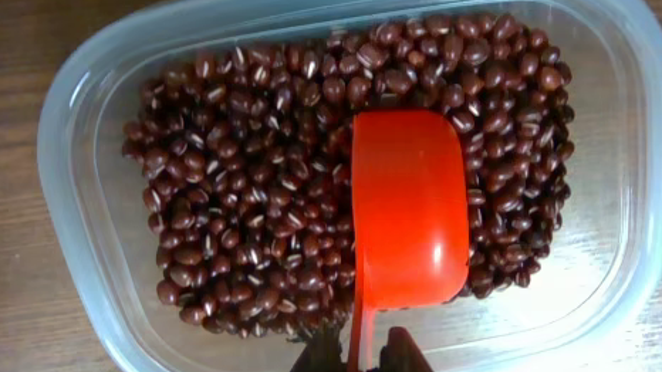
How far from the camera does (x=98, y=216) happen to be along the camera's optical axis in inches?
4.99

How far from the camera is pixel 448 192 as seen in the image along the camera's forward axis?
0.121m

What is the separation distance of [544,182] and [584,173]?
5.7 cm

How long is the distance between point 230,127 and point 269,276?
4.9 cm

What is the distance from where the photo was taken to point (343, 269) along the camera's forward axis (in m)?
0.150

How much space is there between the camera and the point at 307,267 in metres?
0.147

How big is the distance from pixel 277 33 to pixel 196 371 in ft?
0.330

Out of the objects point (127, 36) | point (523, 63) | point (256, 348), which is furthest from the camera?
point (256, 348)

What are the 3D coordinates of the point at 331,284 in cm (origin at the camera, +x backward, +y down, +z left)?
(-15.0, 3.2, -0.1)

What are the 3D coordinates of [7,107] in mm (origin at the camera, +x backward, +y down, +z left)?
(-189, -31, 126)

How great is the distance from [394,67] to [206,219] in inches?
2.93

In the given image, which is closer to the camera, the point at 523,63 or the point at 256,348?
the point at 523,63

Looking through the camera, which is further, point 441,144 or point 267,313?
point 267,313

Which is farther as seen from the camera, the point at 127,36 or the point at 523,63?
the point at 523,63

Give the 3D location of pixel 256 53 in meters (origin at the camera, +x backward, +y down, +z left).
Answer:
(-0.127, -0.036, 0.020)

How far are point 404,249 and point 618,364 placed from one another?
170mm

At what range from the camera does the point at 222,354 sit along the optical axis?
14.9cm

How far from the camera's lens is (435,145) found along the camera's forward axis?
0.404ft

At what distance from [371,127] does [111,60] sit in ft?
0.215

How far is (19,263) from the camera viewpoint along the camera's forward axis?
0.686ft

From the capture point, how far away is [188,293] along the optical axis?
0.149 metres

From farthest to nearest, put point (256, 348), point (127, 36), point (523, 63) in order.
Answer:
point (256, 348) → point (523, 63) → point (127, 36)

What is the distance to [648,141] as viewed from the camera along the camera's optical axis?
0.111 m
